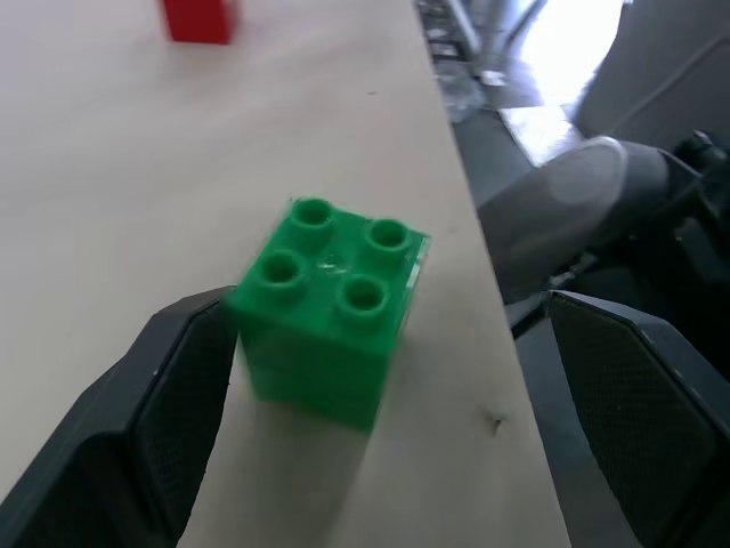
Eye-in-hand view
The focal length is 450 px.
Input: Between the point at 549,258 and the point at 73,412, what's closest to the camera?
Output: point at 73,412
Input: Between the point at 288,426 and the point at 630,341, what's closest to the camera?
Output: point at 630,341
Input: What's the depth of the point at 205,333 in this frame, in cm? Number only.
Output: 8.1
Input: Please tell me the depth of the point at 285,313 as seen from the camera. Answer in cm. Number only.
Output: 8.3
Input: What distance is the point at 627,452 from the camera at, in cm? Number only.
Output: 7.1
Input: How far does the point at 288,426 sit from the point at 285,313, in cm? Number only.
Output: 4.1
